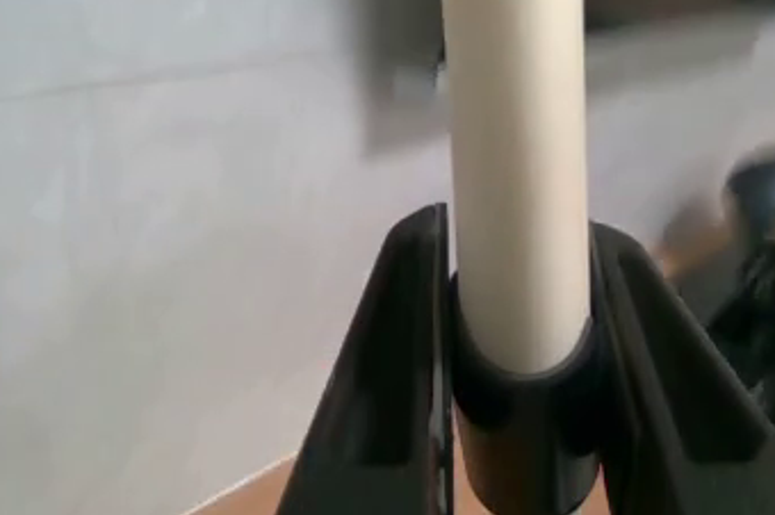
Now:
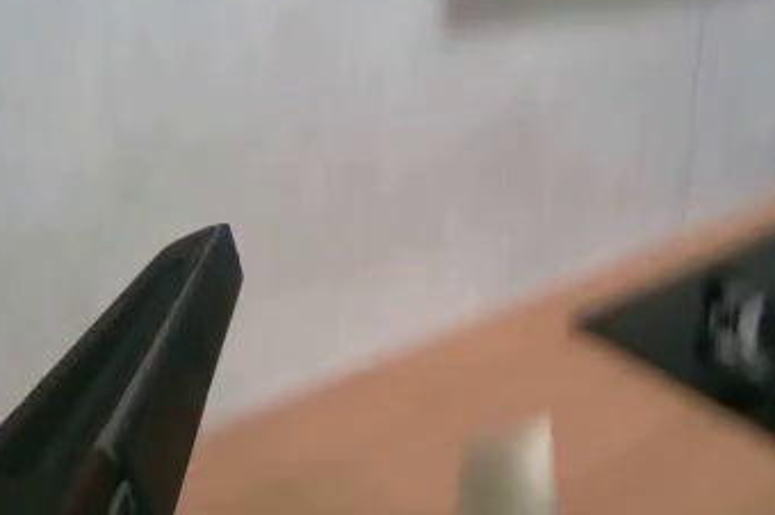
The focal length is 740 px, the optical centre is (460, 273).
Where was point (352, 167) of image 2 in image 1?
[284, 278]
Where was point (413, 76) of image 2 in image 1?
[336, 193]
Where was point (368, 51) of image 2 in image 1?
[298, 176]
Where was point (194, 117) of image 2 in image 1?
[146, 250]
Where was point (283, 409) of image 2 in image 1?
[229, 506]
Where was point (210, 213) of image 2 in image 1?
[159, 333]
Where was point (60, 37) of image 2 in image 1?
[25, 193]
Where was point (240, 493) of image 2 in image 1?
out of view
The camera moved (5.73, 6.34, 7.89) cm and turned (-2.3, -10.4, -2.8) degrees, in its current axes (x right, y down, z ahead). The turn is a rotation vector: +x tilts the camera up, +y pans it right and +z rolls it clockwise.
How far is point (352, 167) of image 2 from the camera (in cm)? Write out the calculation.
Match in image 1: (284, 278)
Lens distortion: small
With the camera's turn undone = (284, 278) rotated by (2.3, 10.4, 2.8) degrees = (422, 243)
Disparity in y = 243 - 167 = 76 px
Pixels from centre = 243 - 273 = -30 px
Depth = (focal length · move down - pixels from centre · move ahead) / disparity = (740 · 6.34 - (-30) · 7.89) / 76 = (4691.6 - (-236.7)) / 76 = 4928.3 / 76 = 64.8 cm
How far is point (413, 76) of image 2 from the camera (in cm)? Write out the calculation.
Match in image 1: (336, 193)
Lens distortion: small
With the camera's turn undone = (336, 193) rotated by (2.3, 10.4, 2.8) degrees = (476, 161)
Disparity in y = 161 - 76 = 85 px
Pixels from centre = 161 - 273 = -112 px
Depth = (focal length · move down - pixels from centre · move ahead) / disparity = (740 · 6.34 - (-112) · 7.89) / 85 = (4691.6 - (-883.68)) / 85 = 5575.28 / 85 = 65.6 cm
